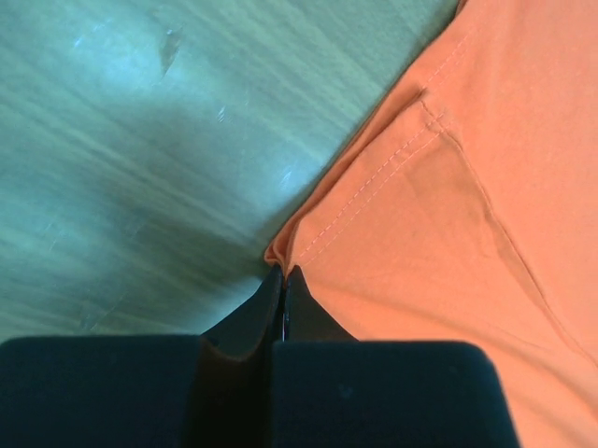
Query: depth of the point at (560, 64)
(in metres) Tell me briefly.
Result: About 0.177 meters from the camera.
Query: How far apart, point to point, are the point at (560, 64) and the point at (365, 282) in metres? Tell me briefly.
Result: It comes to 0.143 meters.
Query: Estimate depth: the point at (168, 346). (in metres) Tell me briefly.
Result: About 0.033 meters.
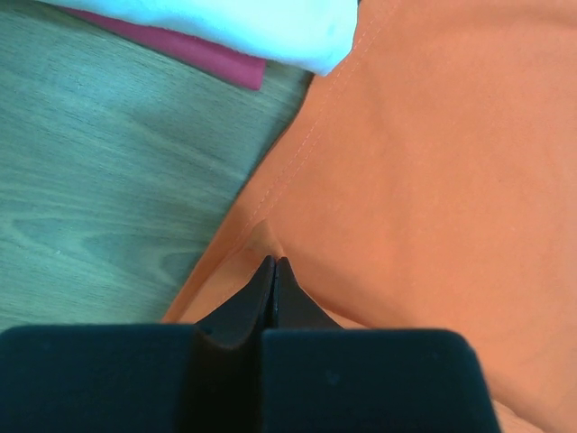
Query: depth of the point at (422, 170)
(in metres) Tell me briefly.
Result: About 0.206 meters from the camera.
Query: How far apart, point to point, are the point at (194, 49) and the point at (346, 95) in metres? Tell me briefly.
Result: It comes to 0.079 meters.
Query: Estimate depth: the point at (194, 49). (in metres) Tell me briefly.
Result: About 0.142 meters.
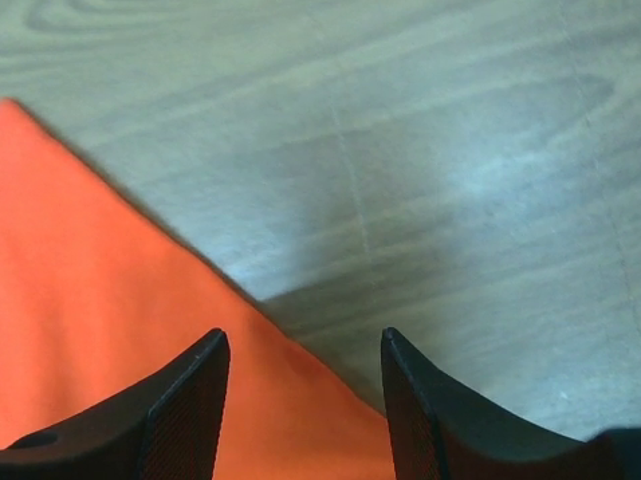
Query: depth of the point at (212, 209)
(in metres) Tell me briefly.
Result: About 0.167 meters from the camera.
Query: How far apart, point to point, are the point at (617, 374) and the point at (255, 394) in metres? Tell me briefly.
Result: It comes to 0.112 meters.
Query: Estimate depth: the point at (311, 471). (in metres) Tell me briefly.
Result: About 0.169 meters.
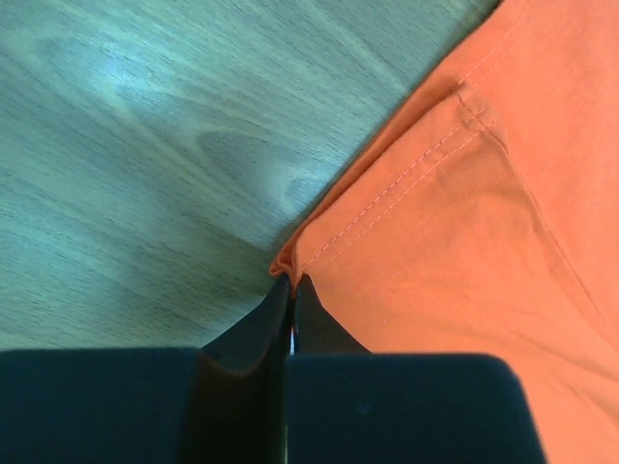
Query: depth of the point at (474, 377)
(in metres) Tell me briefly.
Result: About 0.031 meters from the camera.
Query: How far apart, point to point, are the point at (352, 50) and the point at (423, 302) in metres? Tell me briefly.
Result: It comes to 0.109 meters.
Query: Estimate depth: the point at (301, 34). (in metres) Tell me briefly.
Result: About 0.133 meters.
